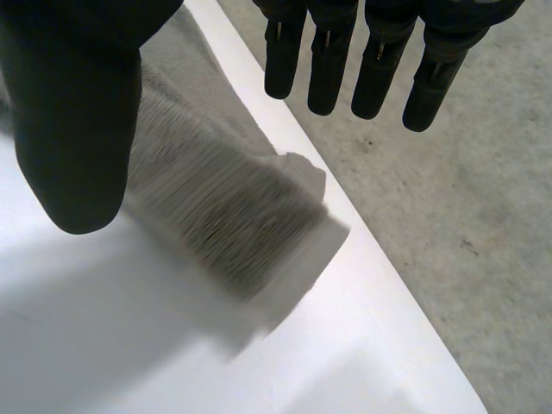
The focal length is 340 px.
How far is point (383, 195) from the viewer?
53.9 cm

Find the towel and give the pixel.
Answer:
[233,216]

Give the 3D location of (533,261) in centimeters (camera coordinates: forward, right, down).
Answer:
(44.4, 34.4, 7.6)

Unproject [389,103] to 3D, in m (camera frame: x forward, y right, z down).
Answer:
(0.520, 0.179, -0.154)

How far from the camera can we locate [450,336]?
20.01 inches

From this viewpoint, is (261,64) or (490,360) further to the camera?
(261,64)

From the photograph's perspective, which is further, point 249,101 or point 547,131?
point 249,101

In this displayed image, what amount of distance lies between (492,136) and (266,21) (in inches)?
16.39

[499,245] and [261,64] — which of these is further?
[261,64]

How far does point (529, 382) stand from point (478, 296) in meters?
0.13

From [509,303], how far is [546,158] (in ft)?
0.66

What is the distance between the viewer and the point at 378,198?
1.786ft

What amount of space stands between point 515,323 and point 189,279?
47.4 cm

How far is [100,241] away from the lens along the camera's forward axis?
0.657ft

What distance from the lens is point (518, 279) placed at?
0.46m

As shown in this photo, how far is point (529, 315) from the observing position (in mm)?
456

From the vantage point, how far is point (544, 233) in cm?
43.2

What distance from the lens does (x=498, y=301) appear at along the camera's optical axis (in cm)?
47.2
